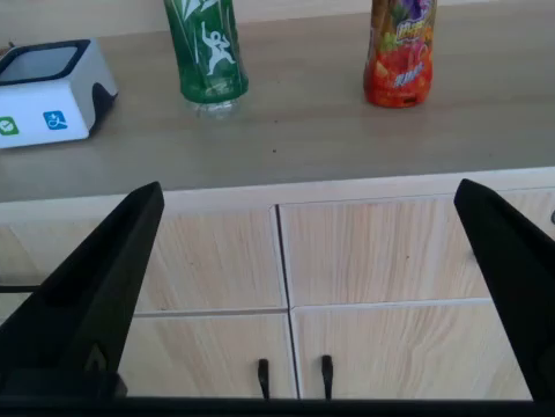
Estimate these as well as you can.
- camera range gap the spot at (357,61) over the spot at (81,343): 308 mm
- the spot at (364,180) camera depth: 228 mm
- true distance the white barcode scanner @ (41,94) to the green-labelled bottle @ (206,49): 127 mm
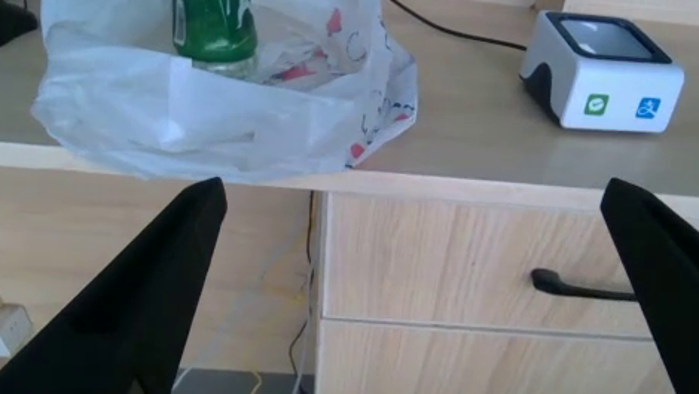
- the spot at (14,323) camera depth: 1080 mm
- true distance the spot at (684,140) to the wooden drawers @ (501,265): 181 mm
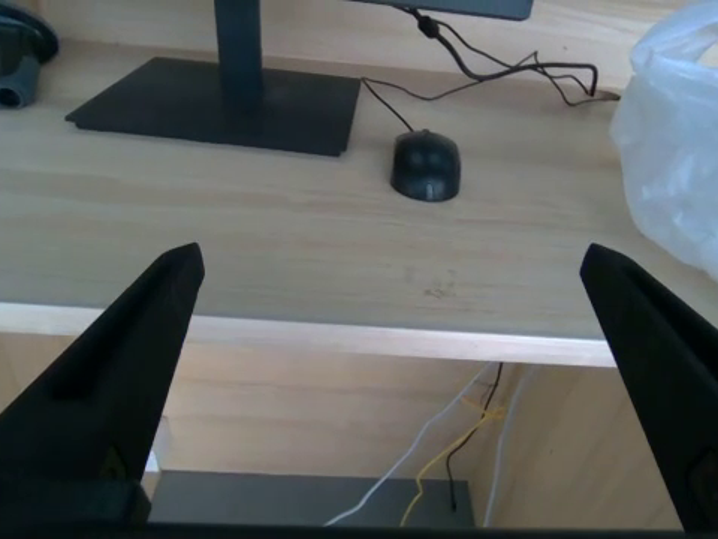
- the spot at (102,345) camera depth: 89 mm
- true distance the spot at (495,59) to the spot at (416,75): 112 mm
